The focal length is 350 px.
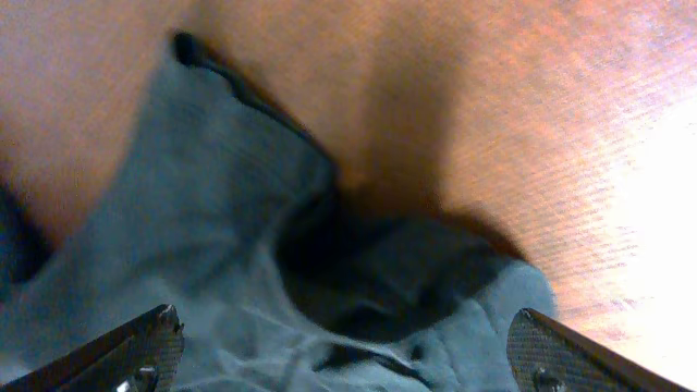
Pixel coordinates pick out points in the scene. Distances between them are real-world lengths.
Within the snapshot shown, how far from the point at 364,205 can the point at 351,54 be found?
0.185 ft

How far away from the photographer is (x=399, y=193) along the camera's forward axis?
0.440 ft

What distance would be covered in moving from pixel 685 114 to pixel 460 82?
0.06 m

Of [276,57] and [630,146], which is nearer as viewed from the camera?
[630,146]

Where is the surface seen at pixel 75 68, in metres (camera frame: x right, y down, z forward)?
(-0.134, -0.063, 0.174)

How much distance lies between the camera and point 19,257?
0.803 feet

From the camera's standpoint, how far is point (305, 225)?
149mm

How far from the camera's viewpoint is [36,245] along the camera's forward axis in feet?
0.82

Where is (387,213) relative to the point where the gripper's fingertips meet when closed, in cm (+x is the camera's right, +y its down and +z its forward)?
(1.7, -2.7, 4.5)

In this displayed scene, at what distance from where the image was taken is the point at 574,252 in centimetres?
11.8

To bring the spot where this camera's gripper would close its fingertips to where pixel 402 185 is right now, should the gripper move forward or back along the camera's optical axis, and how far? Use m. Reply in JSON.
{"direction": "forward", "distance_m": 0.038}

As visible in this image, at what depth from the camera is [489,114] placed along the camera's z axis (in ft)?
0.37

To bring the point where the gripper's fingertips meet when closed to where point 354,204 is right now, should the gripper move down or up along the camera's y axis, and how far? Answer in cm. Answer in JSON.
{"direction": "up", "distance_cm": 3.1}

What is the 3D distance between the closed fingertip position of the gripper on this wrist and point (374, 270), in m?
0.05

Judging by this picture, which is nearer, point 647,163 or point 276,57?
point 647,163

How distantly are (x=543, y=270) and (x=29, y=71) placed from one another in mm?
264

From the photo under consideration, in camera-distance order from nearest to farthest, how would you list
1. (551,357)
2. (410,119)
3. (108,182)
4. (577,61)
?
(551,357), (577,61), (410,119), (108,182)

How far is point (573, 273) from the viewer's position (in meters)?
0.12

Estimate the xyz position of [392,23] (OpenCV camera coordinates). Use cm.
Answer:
(1.5, -5.5, 11.3)

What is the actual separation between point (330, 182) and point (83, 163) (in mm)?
157

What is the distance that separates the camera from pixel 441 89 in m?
0.12

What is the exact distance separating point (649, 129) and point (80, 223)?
11.38 inches

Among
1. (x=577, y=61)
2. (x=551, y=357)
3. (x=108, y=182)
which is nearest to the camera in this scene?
(x=551, y=357)

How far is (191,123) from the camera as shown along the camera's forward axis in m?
0.16

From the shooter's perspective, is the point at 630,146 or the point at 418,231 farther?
the point at 418,231

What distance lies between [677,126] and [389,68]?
83 mm

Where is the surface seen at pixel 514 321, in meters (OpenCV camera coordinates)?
(0.045, 0.034, 0.094)
